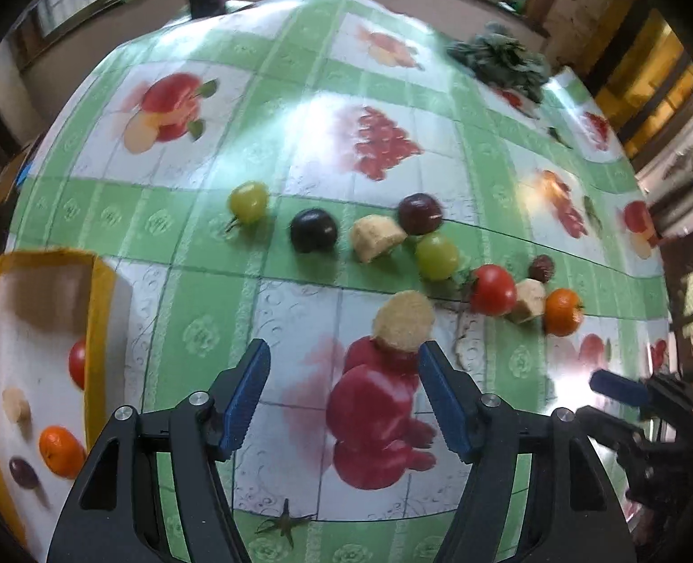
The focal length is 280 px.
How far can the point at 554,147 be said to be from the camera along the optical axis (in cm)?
27.1

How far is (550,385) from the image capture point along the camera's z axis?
154mm

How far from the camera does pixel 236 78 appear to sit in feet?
0.617

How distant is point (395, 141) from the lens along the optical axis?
0.206 m

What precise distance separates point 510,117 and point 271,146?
1.016 ft

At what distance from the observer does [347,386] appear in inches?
5.49

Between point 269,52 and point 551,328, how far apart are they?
0.354 m

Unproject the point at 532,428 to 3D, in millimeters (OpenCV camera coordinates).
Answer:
(58, 46, 62)

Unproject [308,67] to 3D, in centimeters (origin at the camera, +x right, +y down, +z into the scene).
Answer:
(-3.8, -21.9, 21.8)

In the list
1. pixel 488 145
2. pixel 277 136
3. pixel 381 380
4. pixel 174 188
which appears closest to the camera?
pixel 381 380

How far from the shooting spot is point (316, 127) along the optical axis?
200 millimetres

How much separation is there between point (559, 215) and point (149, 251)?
14.10 inches

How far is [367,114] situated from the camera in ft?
0.706

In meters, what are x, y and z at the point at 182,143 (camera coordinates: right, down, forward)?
(-0.130, -0.109, 0.170)

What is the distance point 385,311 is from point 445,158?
152 mm

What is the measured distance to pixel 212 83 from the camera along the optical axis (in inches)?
7.03

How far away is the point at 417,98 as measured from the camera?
24.0 centimetres

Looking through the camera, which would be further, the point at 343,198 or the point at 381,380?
the point at 343,198

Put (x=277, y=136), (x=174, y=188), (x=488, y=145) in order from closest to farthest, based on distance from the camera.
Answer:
(x=174, y=188) → (x=277, y=136) → (x=488, y=145)

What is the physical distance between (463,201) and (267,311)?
0.532 ft

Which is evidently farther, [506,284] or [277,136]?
[277,136]

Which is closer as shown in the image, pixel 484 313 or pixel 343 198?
pixel 484 313

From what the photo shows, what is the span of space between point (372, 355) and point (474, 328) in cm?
6.9
